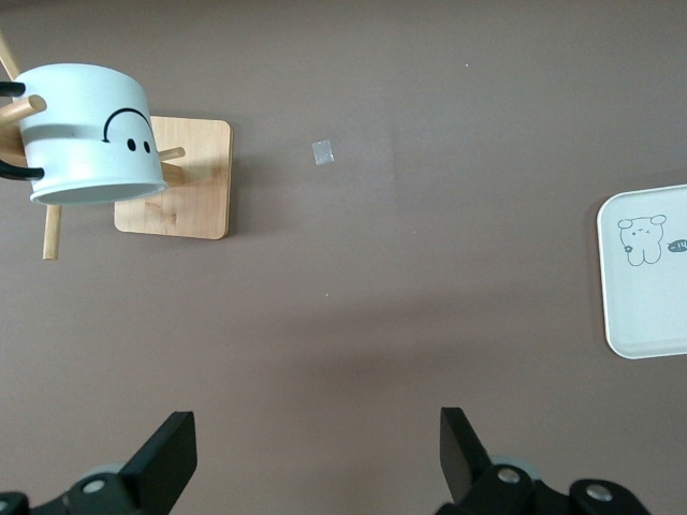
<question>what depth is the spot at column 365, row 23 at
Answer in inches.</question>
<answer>21.1 inches.</answer>
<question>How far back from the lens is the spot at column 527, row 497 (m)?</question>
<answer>0.096 meters.</answer>
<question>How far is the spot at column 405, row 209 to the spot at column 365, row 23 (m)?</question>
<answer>0.247 meters.</answer>
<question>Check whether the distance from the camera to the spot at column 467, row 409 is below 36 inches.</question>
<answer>Yes.</answer>
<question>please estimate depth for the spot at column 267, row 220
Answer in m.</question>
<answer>0.571 meters.</answer>
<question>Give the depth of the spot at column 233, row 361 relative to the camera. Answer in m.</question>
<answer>0.593 meters.</answer>
